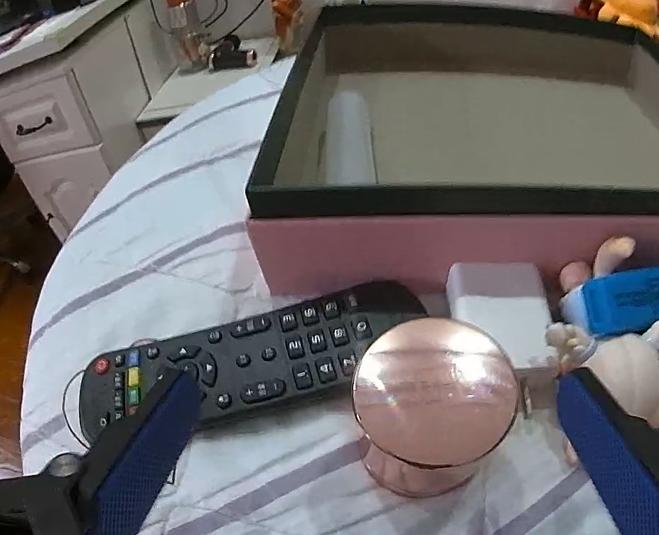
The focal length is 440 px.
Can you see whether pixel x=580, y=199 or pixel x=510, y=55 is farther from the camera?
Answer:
Pixel x=510, y=55
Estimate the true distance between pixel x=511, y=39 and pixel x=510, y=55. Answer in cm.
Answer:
1.4 centimeters
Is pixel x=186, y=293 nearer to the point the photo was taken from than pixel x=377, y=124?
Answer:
Yes
